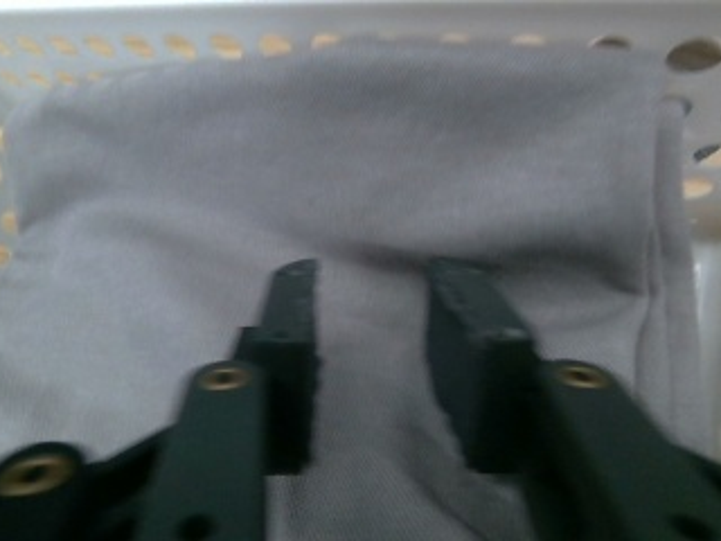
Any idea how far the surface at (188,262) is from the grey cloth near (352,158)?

5.7 centimetres.

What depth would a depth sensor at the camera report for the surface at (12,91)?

16.7 centimetres.

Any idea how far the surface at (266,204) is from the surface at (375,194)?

3.2 centimetres.

